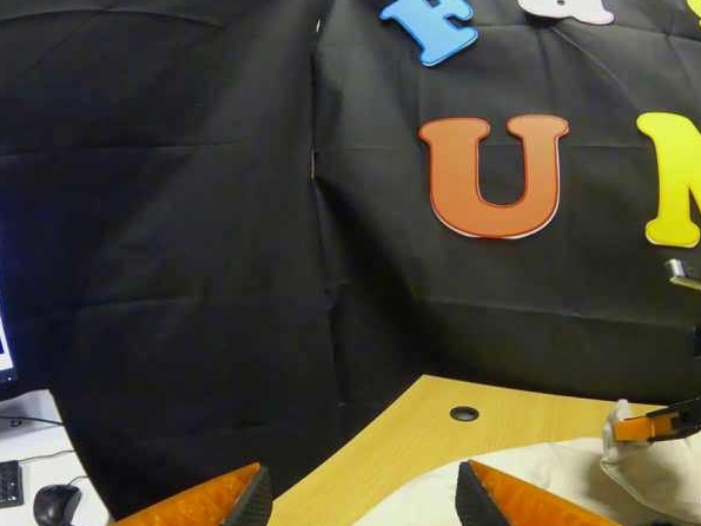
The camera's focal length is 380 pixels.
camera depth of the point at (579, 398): 57 centimeters.
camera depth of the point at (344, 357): 88 centimeters.
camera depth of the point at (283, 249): 81 centimeters.
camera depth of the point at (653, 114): 50 centimeters.
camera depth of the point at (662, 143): 50 centimeters.
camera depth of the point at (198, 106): 68 centimeters.
